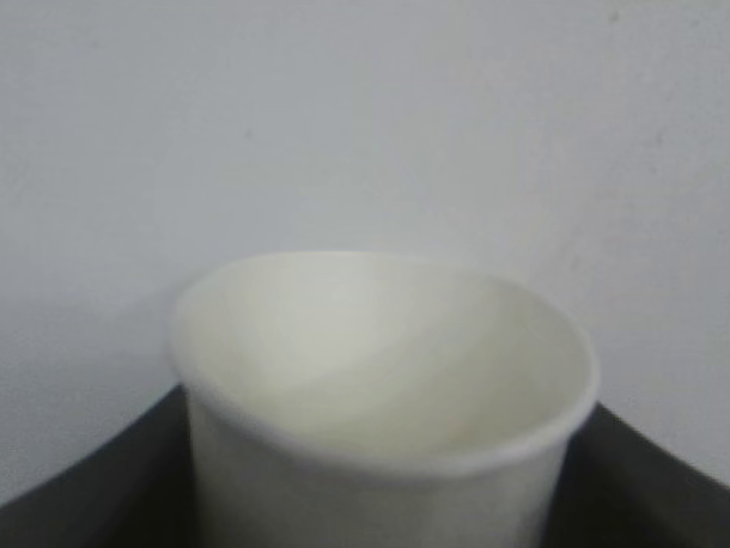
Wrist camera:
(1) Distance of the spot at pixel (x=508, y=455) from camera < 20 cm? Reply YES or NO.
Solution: YES.
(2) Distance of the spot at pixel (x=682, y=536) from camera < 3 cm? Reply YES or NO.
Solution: NO.
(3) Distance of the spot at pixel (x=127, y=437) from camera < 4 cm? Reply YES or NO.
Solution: NO.
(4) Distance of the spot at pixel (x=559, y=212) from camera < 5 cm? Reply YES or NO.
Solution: NO.
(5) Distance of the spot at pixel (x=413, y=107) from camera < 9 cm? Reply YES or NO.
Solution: NO.
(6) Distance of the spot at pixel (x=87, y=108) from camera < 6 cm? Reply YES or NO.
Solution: NO.
